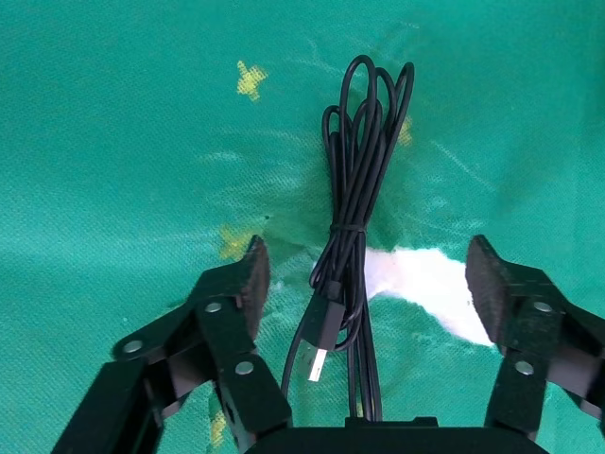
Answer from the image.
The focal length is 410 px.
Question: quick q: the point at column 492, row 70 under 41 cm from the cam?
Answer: yes

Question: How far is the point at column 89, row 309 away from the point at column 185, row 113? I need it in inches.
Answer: approx. 3.6 in

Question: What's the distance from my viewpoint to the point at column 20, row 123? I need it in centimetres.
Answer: approx. 17.7 cm

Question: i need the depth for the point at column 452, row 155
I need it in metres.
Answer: approx. 0.199 m

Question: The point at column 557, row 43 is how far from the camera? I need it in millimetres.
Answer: approx. 209 mm

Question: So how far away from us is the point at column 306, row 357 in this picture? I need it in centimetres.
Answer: approx. 18.7 cm

